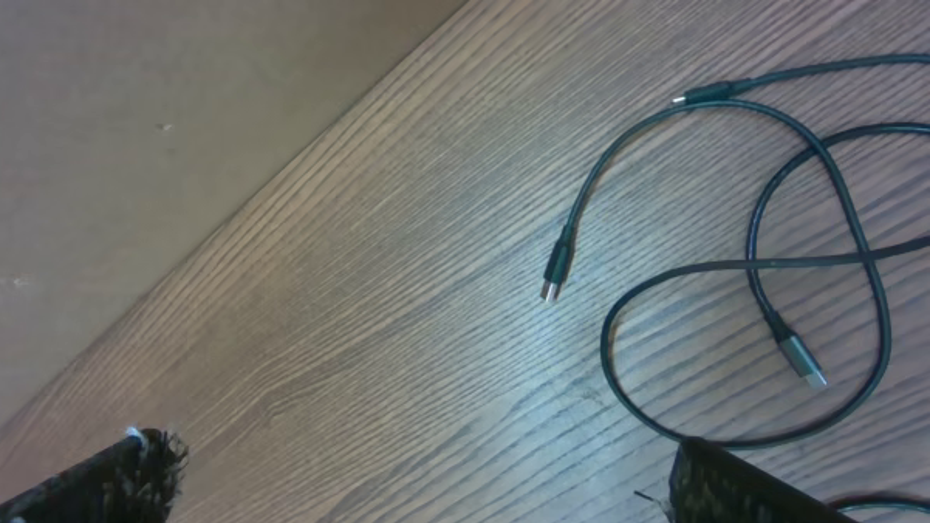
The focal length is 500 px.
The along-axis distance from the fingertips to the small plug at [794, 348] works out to 16 centimeters.
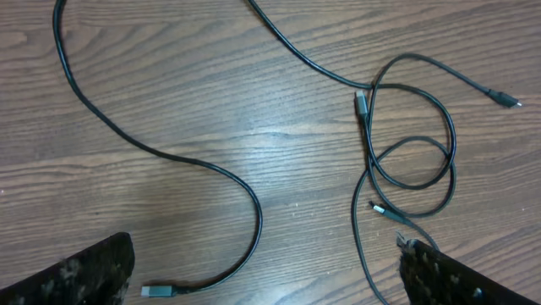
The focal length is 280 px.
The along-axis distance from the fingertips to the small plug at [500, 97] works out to 26 centimeters.
